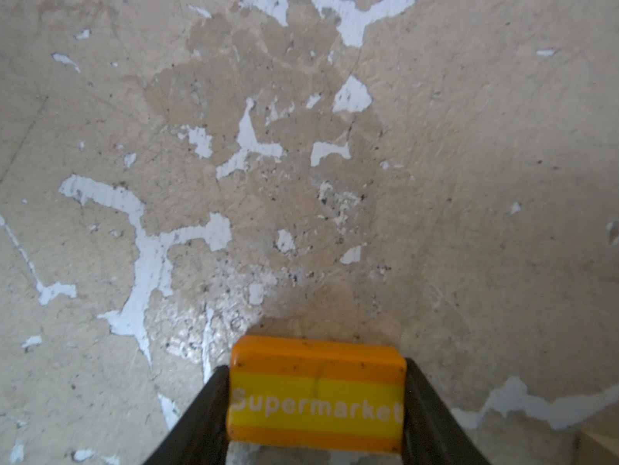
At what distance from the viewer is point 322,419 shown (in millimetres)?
83

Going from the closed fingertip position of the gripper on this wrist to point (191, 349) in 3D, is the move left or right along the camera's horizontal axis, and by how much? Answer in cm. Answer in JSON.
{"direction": "left", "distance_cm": 4.4}

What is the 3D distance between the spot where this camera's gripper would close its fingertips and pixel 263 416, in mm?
18

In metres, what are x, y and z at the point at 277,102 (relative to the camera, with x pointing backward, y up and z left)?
(-0.105, 0.049, 0.013)

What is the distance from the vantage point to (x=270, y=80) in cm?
10.5

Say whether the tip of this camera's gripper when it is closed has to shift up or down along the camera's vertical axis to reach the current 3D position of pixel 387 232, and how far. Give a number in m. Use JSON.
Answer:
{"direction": "up", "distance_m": 0.050}

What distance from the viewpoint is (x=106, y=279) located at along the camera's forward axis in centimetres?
10.3

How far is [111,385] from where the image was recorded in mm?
101

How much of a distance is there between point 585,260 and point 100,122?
0.20 meters

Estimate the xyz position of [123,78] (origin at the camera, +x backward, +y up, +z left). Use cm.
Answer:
(-10.6, 5.9, 7.6)

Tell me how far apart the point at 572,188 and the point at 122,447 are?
0.643 ft

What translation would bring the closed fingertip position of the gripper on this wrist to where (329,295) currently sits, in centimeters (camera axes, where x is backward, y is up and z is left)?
(-0.6, 2.7, -0.9)

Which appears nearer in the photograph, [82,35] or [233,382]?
[233,382]

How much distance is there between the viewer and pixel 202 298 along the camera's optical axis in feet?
0.33

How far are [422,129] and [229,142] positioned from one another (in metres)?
0.08

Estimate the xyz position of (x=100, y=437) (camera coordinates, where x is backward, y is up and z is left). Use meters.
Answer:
(-0.100, -0.073, 0.080)

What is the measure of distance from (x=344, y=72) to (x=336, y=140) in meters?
0.03

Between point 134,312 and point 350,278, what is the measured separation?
8.5 cm

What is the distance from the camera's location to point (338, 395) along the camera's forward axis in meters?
0.08

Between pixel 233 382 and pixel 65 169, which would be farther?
pixel 65 169

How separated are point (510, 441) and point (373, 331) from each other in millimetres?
62

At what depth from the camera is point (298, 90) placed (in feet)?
0.34

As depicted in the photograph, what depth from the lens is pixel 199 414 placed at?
0.239 feet

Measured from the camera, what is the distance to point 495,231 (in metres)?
0.10
